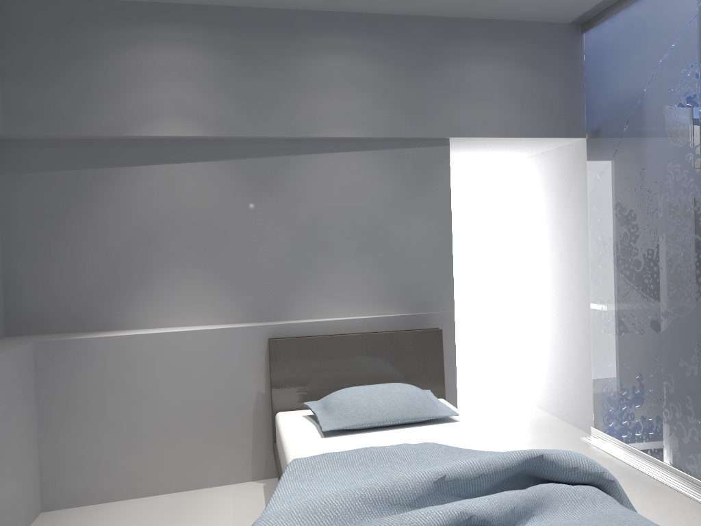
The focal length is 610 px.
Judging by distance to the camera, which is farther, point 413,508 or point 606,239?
point 606,239

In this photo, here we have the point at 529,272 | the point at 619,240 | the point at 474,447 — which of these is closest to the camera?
the point at 474,447

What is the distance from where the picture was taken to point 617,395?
378 cm

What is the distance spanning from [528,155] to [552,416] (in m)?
2.01

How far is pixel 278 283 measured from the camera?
3.67 meters

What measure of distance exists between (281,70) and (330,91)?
0.31 meters

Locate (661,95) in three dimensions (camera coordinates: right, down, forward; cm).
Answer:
(168, -91, 329)

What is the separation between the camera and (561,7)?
3.71 metres

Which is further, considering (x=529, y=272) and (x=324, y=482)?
(x=529, y=272)

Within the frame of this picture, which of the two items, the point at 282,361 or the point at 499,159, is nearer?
the point at 282,361

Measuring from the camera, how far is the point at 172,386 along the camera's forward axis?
3369mm

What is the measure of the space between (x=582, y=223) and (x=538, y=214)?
608 mm

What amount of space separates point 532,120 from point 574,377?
71.4 inches

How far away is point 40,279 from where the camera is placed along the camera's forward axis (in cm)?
342

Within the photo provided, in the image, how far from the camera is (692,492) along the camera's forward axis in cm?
314

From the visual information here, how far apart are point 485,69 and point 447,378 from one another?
198cm

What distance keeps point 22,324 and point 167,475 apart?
1175 mm

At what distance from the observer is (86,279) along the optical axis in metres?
3.46

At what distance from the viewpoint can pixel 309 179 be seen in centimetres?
369

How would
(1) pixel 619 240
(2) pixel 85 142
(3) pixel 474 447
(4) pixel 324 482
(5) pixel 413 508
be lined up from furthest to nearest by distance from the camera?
(1) pixel 619 240 > (2) pixel 85 142 > (3) pixel 474 447 > (4) pixel 324 482 > (5) pixel 413 508

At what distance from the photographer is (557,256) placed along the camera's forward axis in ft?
14.6

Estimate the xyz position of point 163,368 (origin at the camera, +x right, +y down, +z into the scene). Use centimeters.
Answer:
(-103, 58, 335)

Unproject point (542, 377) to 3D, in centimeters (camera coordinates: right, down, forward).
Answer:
(150, 89, 475)
